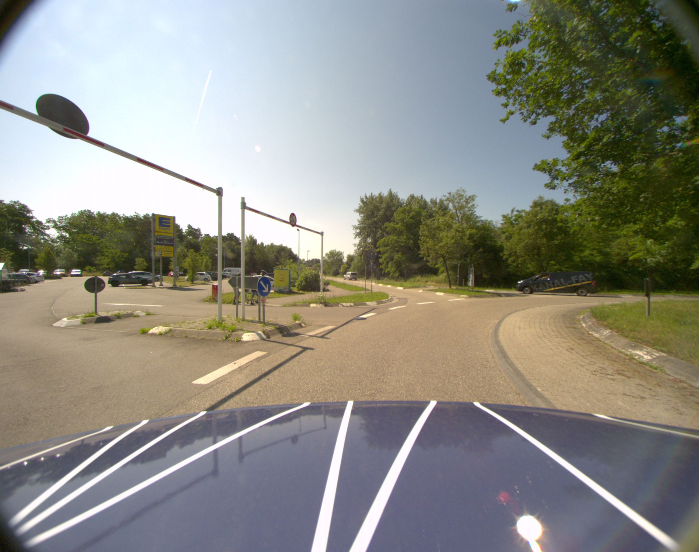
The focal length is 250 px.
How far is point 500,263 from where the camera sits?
2896 centimetres

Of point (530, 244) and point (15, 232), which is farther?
point (15, 232)

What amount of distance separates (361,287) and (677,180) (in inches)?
1024

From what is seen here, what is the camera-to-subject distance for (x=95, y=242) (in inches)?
3066

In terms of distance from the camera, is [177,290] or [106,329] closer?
[106,329]

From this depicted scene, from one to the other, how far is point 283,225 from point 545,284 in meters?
20.6

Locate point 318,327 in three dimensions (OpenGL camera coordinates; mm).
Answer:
(-1071, -1598, -8137)

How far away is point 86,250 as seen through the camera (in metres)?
75.2

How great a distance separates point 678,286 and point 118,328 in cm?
4059

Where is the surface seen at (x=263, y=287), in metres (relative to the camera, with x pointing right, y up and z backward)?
(-2.47, -0.25, -6.91)

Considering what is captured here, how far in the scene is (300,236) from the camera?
3554cm

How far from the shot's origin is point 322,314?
10877 mm

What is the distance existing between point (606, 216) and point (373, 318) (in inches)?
270

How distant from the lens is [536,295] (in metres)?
19.8

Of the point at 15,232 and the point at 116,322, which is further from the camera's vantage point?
the point at 15,232

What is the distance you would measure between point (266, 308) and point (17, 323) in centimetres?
881

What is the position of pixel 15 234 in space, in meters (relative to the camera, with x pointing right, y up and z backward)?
(-85.02, 11.10, -62.27)

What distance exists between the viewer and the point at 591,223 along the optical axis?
5.08m

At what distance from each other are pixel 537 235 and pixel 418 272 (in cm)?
2169

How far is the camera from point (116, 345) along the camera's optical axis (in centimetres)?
609

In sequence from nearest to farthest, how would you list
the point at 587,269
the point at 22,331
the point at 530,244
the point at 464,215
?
1. the point at 22,331
2. the point at 530,244
3. the point at 587,269
4. the point at 464,215

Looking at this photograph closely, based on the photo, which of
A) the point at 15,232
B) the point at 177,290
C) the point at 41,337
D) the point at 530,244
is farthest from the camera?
the point at 15,232

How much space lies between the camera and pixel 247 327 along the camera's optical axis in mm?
7192
